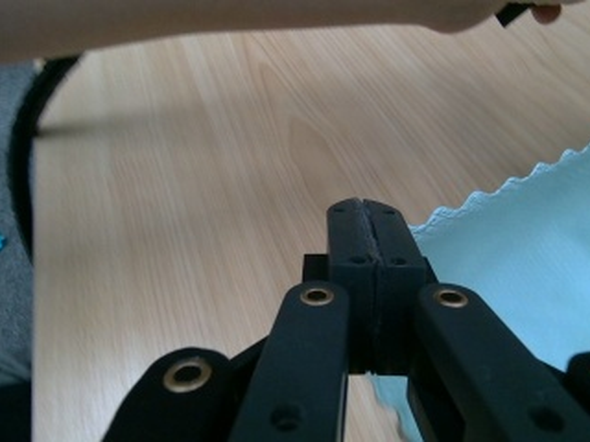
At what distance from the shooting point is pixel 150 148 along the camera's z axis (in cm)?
22.5

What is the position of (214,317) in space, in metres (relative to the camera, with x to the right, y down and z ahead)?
(-0.032, 0.039, 0.167)

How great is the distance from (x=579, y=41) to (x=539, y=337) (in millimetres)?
267

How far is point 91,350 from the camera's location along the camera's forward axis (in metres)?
0.160

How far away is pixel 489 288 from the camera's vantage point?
0.577 feet

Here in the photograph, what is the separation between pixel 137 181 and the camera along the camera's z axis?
21.1 cm

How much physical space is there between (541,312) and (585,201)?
2.98 inches

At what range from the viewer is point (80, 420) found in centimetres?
14.5

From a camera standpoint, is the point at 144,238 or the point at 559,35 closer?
the point at 144,238

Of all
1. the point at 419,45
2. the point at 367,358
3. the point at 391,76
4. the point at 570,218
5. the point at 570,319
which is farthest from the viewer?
the point at 419,45

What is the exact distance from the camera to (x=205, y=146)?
226mm

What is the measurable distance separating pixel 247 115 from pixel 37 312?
145 mm

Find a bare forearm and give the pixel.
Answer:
[212, 28]

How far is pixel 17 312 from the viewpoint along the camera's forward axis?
0.881 metres

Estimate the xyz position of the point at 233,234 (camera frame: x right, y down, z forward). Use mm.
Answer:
(-28, 6, 191)

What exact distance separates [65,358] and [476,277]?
174 millimetres

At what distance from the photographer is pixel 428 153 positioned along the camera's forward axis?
0.732 feet

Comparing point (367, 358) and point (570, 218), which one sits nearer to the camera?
point (367, 358)
